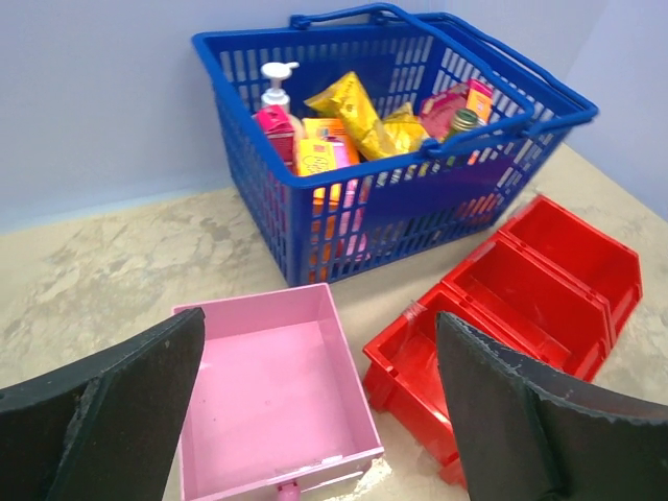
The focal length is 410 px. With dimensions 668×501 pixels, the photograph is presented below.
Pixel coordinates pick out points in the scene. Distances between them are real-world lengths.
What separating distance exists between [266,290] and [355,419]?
18.6 cm

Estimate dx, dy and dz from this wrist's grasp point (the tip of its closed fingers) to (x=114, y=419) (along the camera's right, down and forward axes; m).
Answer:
(-0.041, 0.011, -0.061)

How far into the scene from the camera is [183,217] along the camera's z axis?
1.772 feet

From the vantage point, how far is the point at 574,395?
75 millimetres

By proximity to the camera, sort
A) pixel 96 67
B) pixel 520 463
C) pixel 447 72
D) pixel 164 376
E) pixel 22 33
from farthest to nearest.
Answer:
pixel 447 72, pixel 96 67, pixel 22 33, pixel 164 376, pixel 520 463

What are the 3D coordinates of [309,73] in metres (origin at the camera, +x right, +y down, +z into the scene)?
(-0.042, -0.241, 0.542)

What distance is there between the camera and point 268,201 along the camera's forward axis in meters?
0.421

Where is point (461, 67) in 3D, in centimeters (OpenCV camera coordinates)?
(17.7, -27.3, 59.2)

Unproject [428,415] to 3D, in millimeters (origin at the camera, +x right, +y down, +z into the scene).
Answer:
(73, 134, 336)

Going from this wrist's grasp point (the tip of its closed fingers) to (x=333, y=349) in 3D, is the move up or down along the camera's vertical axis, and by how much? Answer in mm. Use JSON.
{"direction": "down", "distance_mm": 71}

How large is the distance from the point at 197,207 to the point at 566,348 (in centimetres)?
50.3

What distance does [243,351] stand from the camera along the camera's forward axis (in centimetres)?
42.2

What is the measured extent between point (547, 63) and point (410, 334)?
2.157 feet

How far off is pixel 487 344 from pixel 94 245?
1.679ft

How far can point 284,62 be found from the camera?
1.701ft

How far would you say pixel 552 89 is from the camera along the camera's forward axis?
0.490 meters

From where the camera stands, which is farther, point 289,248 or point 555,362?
point 555,362

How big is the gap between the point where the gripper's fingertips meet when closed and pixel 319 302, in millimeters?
282

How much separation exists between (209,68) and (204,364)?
0.985 ft

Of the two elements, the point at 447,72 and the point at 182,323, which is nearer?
the point at 182,323

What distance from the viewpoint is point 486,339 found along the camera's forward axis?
111 mm

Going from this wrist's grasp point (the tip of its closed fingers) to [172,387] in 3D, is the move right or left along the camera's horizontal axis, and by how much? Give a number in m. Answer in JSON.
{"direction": "left", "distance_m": 0.041}

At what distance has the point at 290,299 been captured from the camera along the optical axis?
40.9cm

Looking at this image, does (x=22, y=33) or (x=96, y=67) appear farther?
(x=96, y=67)

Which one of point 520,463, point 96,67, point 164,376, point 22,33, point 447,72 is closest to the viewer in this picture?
point 520,463

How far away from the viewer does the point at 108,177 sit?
1.730 feet

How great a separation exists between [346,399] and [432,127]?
1.297ft
